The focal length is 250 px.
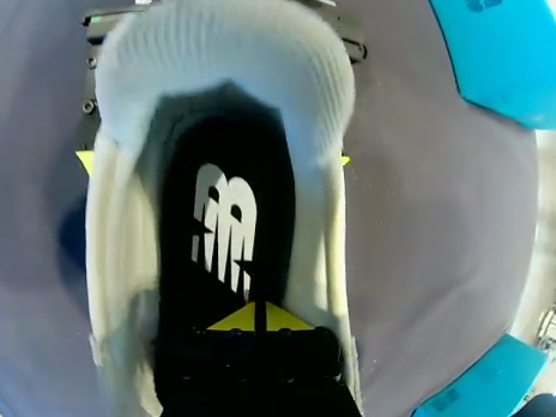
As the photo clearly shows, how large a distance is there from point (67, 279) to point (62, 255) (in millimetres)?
17

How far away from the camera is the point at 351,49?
99 millimetres

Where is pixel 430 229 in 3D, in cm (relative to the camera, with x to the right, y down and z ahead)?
(13.2, 1.8, 18.8)

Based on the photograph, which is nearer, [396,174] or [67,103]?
[67,103]

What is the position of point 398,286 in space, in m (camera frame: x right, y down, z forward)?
(0.101, 0.064, 0.186)

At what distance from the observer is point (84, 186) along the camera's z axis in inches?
4.60

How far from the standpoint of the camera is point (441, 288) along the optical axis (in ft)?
0.671

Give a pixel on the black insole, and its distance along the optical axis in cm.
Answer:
[222, 222], 10.3 cm

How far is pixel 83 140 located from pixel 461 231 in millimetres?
297

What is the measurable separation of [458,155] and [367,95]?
11.6 cm

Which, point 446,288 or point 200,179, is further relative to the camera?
point 446,288

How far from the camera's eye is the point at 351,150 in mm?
159

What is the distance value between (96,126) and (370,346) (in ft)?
0.805

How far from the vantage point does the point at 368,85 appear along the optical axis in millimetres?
157

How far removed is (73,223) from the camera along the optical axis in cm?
11.7

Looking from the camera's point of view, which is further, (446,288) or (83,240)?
(446,288)

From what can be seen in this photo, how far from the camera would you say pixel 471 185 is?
0.660 ft

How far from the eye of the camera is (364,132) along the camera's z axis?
160 millimetres
